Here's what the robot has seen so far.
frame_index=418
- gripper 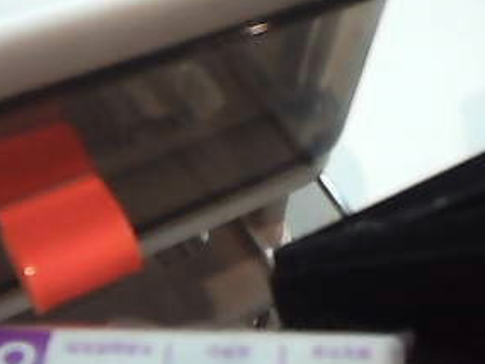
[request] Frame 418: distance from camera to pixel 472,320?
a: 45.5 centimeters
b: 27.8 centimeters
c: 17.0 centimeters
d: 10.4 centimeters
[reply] d
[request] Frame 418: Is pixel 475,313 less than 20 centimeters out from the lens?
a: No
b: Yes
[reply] b
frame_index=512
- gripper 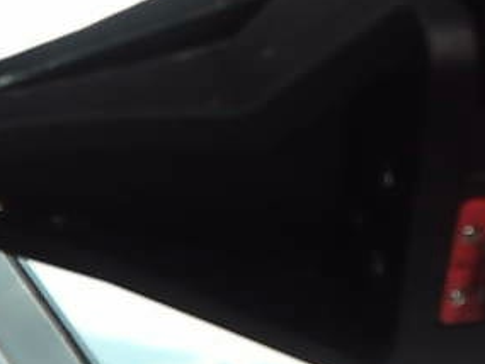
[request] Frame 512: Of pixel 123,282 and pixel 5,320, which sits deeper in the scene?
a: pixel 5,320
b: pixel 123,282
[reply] a
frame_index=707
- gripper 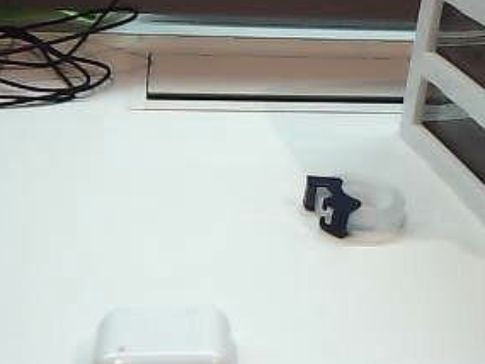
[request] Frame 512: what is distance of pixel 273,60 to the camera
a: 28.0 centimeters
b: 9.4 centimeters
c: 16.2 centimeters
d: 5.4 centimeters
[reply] b
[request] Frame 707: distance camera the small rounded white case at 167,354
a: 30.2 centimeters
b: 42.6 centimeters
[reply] a
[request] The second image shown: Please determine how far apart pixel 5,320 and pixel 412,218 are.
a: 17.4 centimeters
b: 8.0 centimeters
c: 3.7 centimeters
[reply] a
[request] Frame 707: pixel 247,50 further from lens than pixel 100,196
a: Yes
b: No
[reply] a
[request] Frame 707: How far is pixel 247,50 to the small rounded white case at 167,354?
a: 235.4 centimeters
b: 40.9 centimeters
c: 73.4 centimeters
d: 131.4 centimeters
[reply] b
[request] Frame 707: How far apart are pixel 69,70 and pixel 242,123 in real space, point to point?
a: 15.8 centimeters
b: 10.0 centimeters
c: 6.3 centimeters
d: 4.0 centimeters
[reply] a
